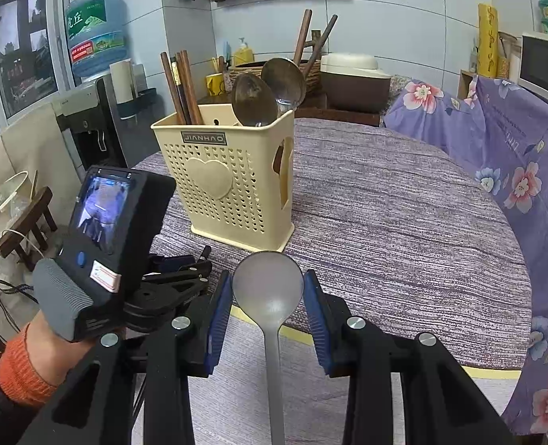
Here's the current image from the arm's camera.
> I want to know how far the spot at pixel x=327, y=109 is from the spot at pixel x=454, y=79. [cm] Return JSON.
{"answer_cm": 80.6}
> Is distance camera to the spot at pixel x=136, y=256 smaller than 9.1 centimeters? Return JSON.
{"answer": false}
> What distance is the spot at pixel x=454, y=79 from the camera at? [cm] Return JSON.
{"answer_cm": 80.9}
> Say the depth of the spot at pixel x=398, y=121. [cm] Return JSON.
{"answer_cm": 65.2}
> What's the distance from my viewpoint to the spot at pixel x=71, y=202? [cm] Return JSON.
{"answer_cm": 88.4}
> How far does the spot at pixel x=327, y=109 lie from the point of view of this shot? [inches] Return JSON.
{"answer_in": 28.3}
